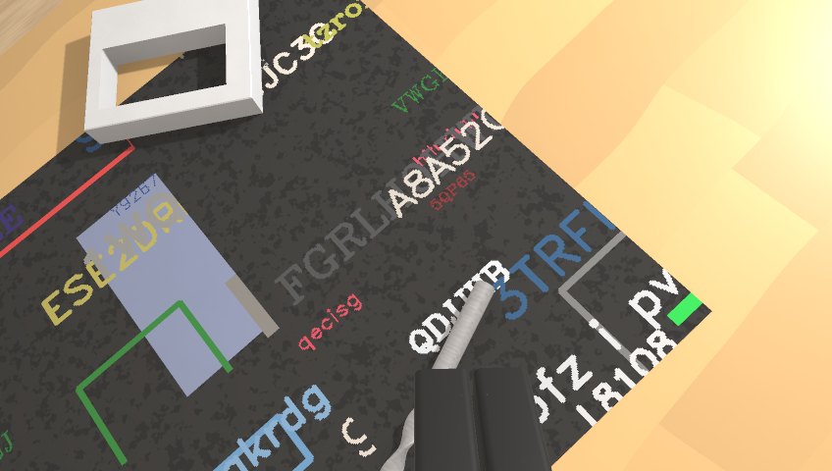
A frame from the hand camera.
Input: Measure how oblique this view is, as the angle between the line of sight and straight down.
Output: 22°
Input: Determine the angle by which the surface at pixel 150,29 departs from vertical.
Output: 90°
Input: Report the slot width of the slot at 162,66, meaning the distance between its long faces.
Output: 37 mm
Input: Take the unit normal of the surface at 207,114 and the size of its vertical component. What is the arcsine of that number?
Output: 0°
